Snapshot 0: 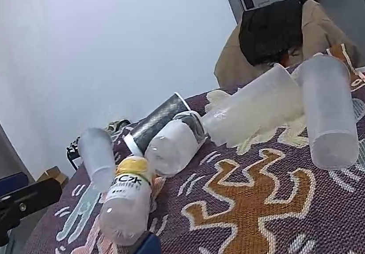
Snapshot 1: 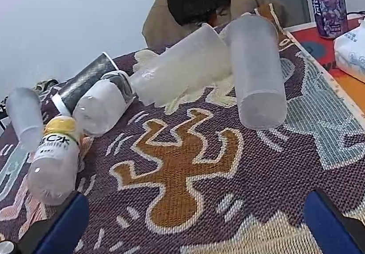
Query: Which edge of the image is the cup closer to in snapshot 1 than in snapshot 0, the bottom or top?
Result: top
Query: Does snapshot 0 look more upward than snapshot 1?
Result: yes
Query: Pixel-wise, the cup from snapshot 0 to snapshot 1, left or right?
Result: left
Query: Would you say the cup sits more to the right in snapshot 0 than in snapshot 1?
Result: yes
